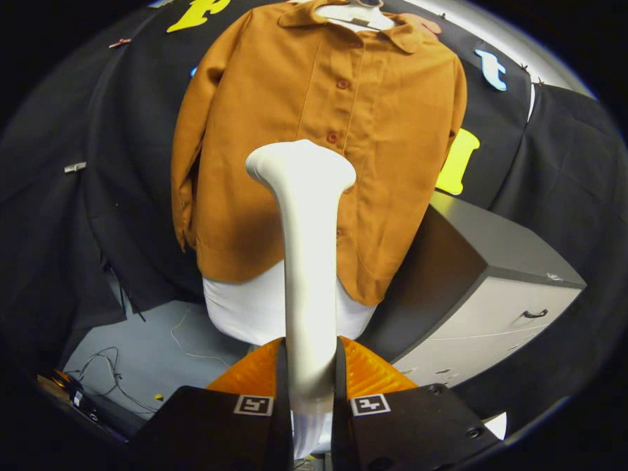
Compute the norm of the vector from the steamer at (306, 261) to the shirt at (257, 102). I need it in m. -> 0.286
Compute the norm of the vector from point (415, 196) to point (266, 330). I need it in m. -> 0.395
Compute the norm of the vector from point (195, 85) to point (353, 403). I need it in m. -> 0.425
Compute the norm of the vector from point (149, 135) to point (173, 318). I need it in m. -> 1.140
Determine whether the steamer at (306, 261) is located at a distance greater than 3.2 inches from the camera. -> yes
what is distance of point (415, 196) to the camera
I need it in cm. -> 32.8
